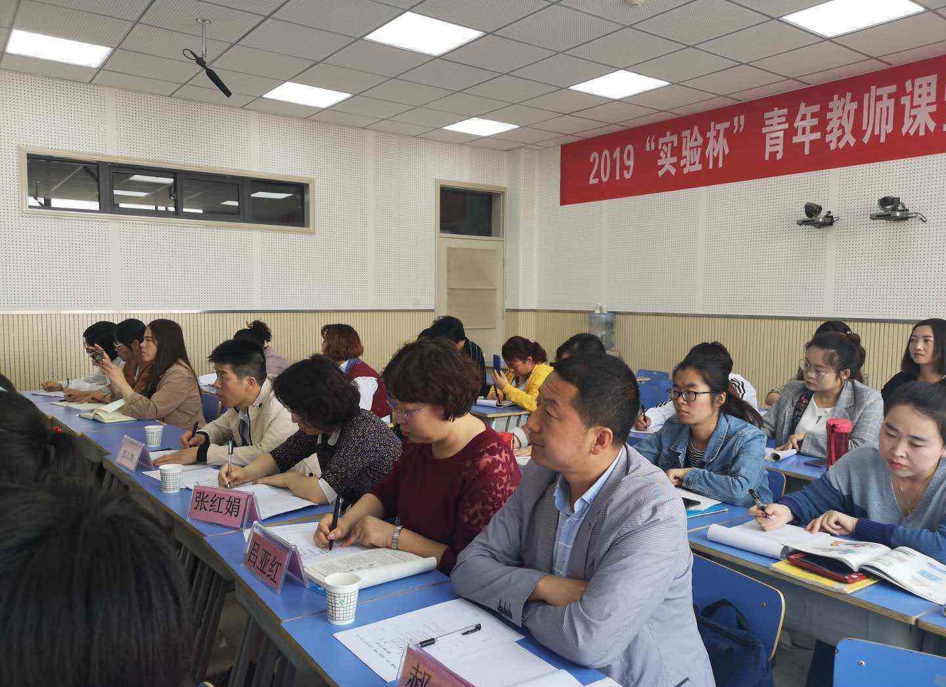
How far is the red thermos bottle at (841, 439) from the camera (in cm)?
305.3
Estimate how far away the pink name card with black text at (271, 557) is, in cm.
182.1
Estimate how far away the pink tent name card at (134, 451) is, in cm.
305.7
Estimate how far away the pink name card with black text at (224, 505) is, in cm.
231.4
